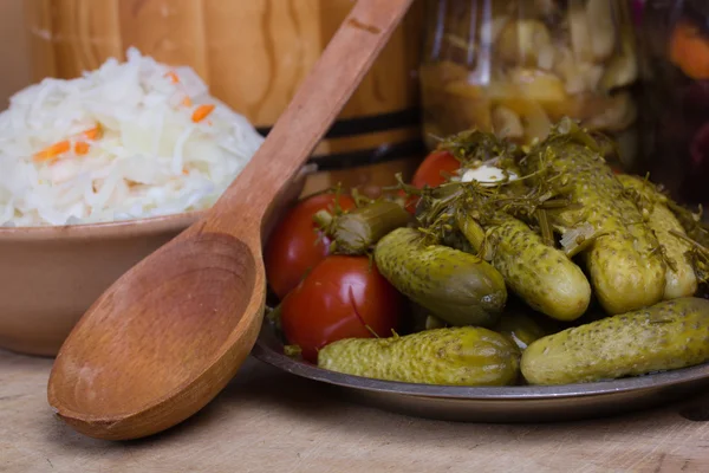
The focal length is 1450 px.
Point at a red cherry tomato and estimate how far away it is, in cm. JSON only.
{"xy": [339, 305], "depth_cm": 60.4}
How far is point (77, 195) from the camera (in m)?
0.645
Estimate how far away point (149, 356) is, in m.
0.585
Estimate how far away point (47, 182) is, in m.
0.653
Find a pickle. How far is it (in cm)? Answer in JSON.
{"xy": [427, 357], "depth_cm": 54.7}
